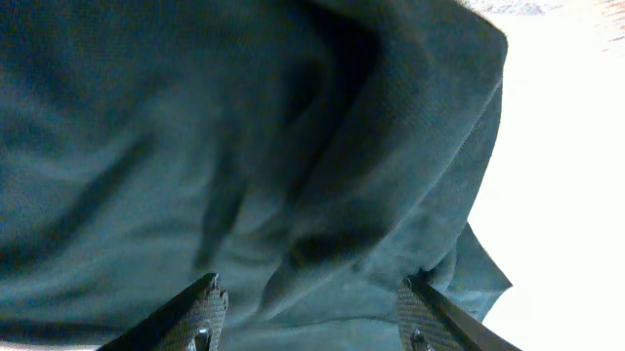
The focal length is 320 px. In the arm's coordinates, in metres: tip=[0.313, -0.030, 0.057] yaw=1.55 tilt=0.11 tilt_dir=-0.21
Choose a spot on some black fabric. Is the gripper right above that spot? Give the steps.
Black fabric: pixel (248, 137)
Spot straight below the gripper: (313, 179)
Error right in the picture ≈ -0.028 m
Error up in the picture ≈ 0.021 m
Picture right, in the arm's axes = (cos(yaw), sin(yaw)) = (cos(1.55), sin(1.55)) = (0.021, 1.000)
Picture up, in the arm's axes = (-sin(yaw), cos(yaw)) = (-1.000, 0.021)
Move = error right × picture right + error up × picture up = -0.028 × (0.021, 1.000) + 0.021 × (-1.000, 0.021) = (-0.022, -0.028) m
Goal = tip + move = (0.313, -0.030) + (-0.022, -0.028) = (0.291, -0.058) m
Length of the move = √((-0.022)² + (-0.028)²) = 0.036 m
Lined up (within 0.02 m)? 0.036 ≥ 0.02, so no
